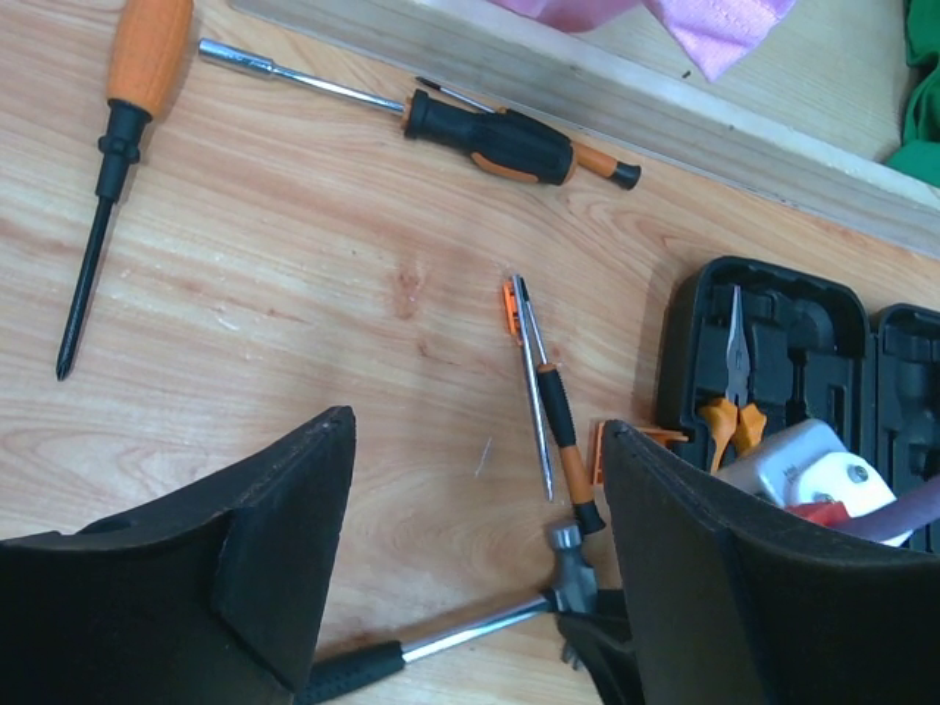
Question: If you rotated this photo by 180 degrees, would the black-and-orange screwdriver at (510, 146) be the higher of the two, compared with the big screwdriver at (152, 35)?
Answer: yes

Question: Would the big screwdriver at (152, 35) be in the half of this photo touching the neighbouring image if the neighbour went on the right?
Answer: no

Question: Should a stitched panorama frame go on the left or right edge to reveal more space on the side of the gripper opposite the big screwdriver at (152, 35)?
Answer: right

